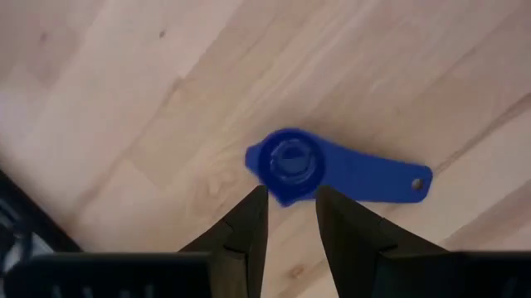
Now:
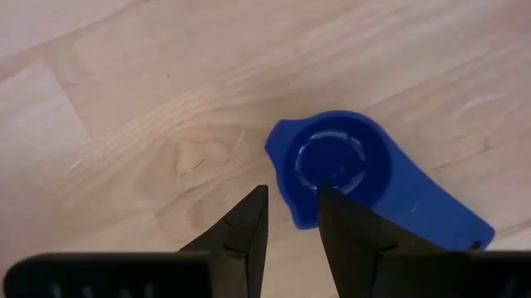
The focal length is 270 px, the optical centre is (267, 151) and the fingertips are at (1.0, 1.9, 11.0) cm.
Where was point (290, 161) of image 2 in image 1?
[264, 168]
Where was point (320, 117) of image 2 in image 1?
[269, 137]
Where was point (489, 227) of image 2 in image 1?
[427, 169]
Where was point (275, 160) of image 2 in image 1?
[252, 171]
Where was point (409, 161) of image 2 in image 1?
[340, 147]
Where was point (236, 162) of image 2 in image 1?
[240, 180]
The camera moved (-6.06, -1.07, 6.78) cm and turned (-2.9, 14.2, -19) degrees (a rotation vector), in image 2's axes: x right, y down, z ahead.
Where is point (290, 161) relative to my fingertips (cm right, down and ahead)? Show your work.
Match in image 1: (264, 168)
Lens distortion: small
Without the rotation = (264, 168) rotated by (2.9, -14.2, 19) degrees = (193, 142)
Shift in x = 193 - 290 = -97 px
Pixels from centre = 193 - 267 = -74 px
Depth = (focal length * move right - pixels from centre * move ahead) / shift = (270 * (-6.06) - (-74) * 6.78) / (-97) = (-1636.2 - (-501.72)) / (-97) = -1134.48 / (-97) = 11.7 cm
Right of the camera = (x - centre x) * depth / focal length = (290 - 267) * 11.7 / 270 = 1.0 cm
Down from the camera = (y - centre y) * depth / focal length = (161 - 151) * 11.7 / 270 = 0.4 cm
Offset = (right, down, depth) - fingertips = (1.0, 0.4, 11.7) - (1.0, 1.9, 11.0) = (0.0, -1.5, 0.7) cm
Would the fingertips close on that exact spot? maybe
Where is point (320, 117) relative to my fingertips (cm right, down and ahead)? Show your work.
Match in image 1: (269, 137)
Lens distortion: small
Without the rotation = (269, 137) rotated by (2.9, -14.2, 19) degrees = (209, 113)
Shift in x = 209 - 320 = -111 px
Pixels from centre = 209 - 267 = -58 px
Depth = (focal length * move right - pixels from centre * move ahead) / shift = (270 * (-6.06) - (-58) * 6.78) / (-111) = (-1636.2 - (-393.24)) / (-111) = -1242.96 / (-111) = 11.2 cm
Right of the camera = (x - centre x) * depth / focal length = (320 - 267) * 11.2 / 270 = 2.2 cm
Down from the camera = (y - centre y) * depth / focal length = (117 - 151) * 11.2 / 270 = -1.4 cm
Offset = (right, down, depth) - fingertips = (2.2, -1.4, 11.2) - (1.0, 1.9, 11.0) = (1.2, -3.3, 0.2) cm
Would the fingertips close on that exact spot? no
